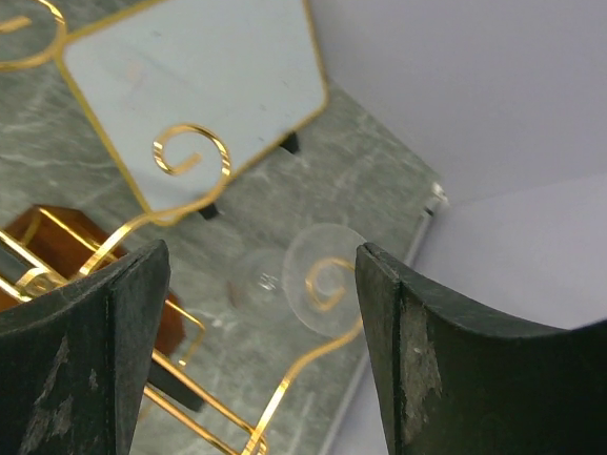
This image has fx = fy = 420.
Q: how far is the curled gold hook located at <42, 58> in front of gripper along the direction its pointing
(Unit: centimetres) Leave out the unit.
A: 33.6
Q: Is the curled gold hook located at <42, 58> left or right of the gripper, and by how much (centimetres)? Leave out the unit. Count left as positive.
A: 26.5
